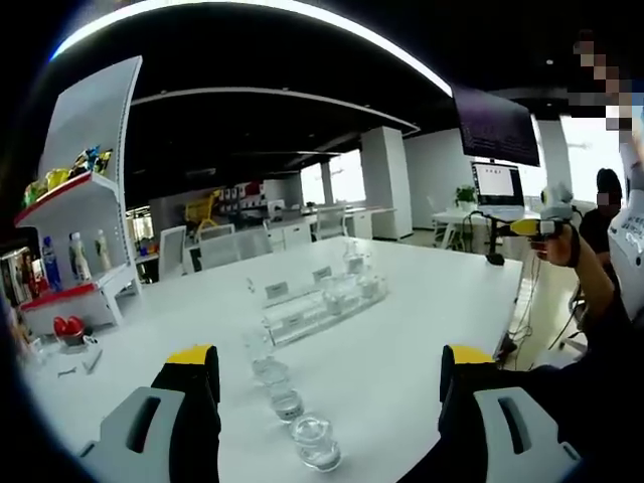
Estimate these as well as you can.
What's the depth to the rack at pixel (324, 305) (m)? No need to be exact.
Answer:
Approximately 0.47 meters
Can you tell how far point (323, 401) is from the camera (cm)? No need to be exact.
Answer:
Approximately 25 centimeters
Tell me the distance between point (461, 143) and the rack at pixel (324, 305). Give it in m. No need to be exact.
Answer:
Approximately 5.21 meters
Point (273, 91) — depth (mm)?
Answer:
Approximately 2311 millimeters
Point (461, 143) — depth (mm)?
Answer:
Approximately 3833 millimeters
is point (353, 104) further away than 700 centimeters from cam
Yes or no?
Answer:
No
